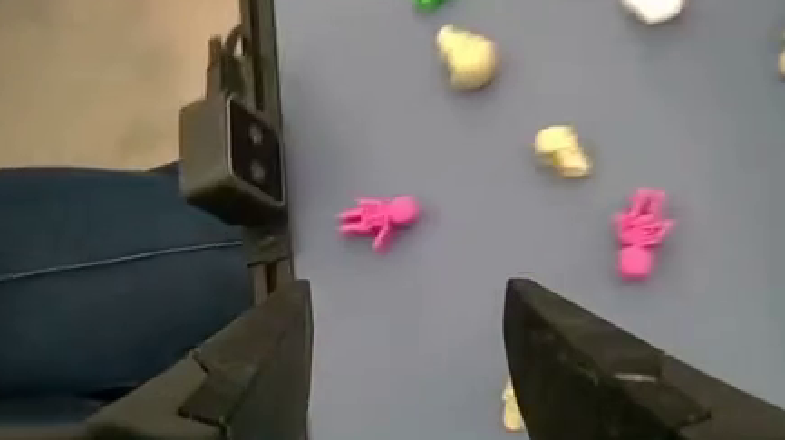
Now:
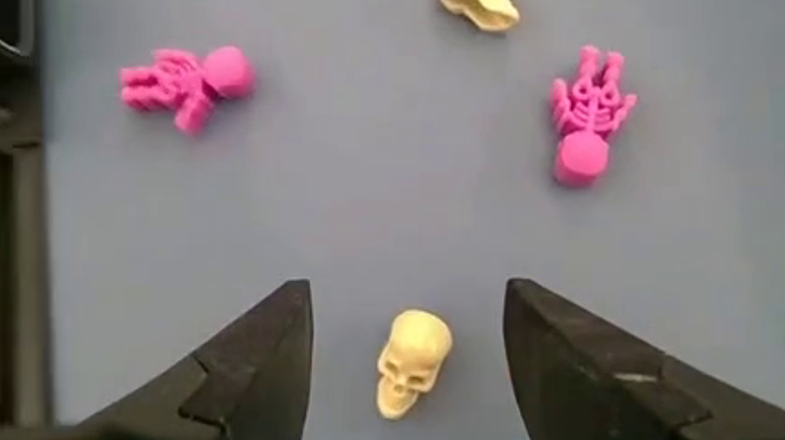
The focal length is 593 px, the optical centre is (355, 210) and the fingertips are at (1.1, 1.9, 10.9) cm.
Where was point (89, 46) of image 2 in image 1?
[316, 194]
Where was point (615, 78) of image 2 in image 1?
[656, 209]
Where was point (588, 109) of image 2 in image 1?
[636, 231]
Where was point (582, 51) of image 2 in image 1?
[636, 191]
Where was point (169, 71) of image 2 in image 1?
[368, 212]
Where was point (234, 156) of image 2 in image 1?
[409, 268]
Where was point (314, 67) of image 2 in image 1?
[457, 205]
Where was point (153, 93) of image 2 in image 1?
[358, 226]
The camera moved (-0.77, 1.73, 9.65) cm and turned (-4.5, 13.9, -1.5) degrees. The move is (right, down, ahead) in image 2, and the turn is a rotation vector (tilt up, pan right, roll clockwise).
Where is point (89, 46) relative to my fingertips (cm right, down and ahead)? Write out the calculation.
Same point in image 1: (316, 194)
Lens distortion: small
Corrected for the turn = (316, 194) rotated by (4.5, -13.9, 1.5) degrees = (167, 142)
Parallax in y = 142 − 46 = 96 px
Pixels from centre = 142 − 210 = -68 px
Depth = (focal length × move down − pixels from centre × move ahead) / parallax = (593 × 1.73 − (-68) × 9.65) / 96 = (1025.89 − (-656.2)) / 96 = 1682.09 / 96 = 17.5 cm
Right of the camera = (x − centre x) × depth / focal length = (89 − 355) × 17.5 / 593 = -7.8 cm
Down from the camera = (y − centre y) × depth / focal length = (46 − 210) × 17.5 / 593 = -4.8 cm
Offset = (right, down, depth) − fingertips = (-7.8, -4.8, 17.5) − (1.1, 1.9, 10.9) = (-8.9, -6.7, 6.6) cm
Between the fingers? no
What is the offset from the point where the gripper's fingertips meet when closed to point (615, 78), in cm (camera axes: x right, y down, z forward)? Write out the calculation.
Same point in image 1: (656, 209)
Lens distortion: small
Corrected for the turn = (656, 209) rotated by (4.5, -13.9, 1.5) degrees = (493, 170)
Parallax in x = 493 − 615 = -122 px
Pixels from centre = 493 − 355 = 138 px
Depth = (focal length × move right − pixels from centre × move ahead) / parallax = (593 × (-0.77) − 138 × 9.65) / (-122) = (-456.61 − 1331.7) / (-122) = -1788.31 / (-122) = 14.7 cm
Right of the camera = (x − centre x) × depth / focal length = (615 − 355) × 14.7 / 593 = 6.4 cm
Down from the camera = (y − centre y) × depth / focal length = (78 − 210) × 14.7 / 593 = -3.3 cm
Offset = (right, down, depth) − fingertips = (6.4, -3.3, 14.7) − (1.1, 1.9, 10.9) = (5.3, -5.2, 3.8) cm
Between the fingers? no
